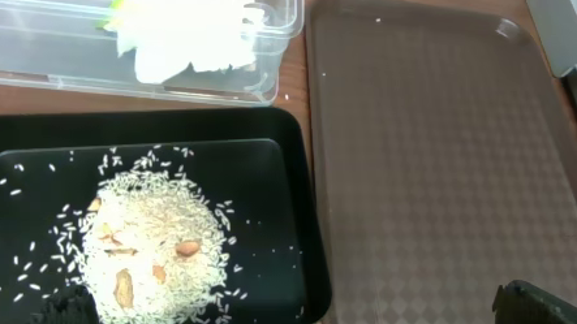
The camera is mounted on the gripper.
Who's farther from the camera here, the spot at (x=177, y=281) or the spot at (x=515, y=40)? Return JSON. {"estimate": "spot at (x=515, y=40)"}
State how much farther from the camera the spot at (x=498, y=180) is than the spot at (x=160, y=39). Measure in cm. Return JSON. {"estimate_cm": 8.4}
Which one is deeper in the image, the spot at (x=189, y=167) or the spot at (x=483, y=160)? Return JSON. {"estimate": "spot at (x=483, y=160)"}
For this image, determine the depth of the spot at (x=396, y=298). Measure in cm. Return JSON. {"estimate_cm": 35.8}
